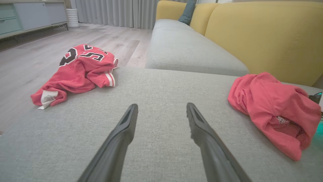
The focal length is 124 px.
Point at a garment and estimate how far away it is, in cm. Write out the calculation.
Position in the image: (272, 106)
Opposite edges: (259, 129), (297, 86)
Apparent size = sqrt((297 - 259)**2 + (129 - 86)**2) = 57 px
Physical size ~ 9.6 cm
Depth = focal length * physical size / apparent size = 124 * 9.6 / 57 = 20.9 cm
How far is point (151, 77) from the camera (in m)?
0.374
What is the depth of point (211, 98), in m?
0.301
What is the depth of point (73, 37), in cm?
197.5
